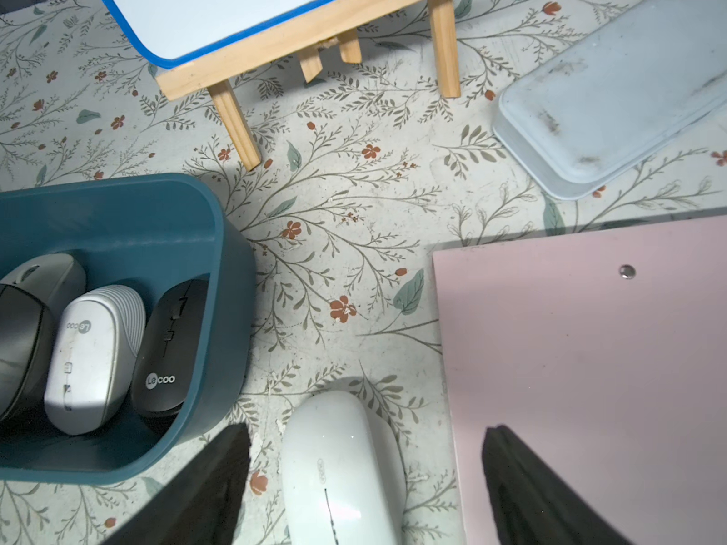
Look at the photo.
Operator: Is the grey mouse @ (47, 279) or the white mouse @ (341, 472) nearer my end effector? Reply in plain English.
Robot: My pick is the white mouse.
